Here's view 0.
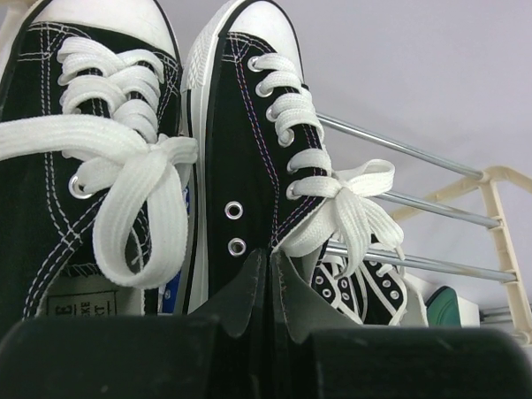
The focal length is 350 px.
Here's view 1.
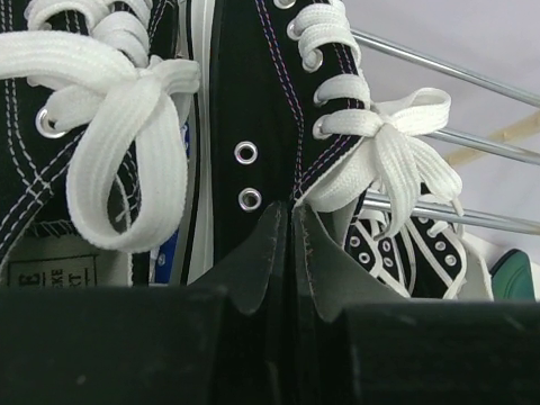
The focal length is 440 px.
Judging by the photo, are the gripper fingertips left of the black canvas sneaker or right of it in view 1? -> right
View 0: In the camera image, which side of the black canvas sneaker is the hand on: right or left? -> right
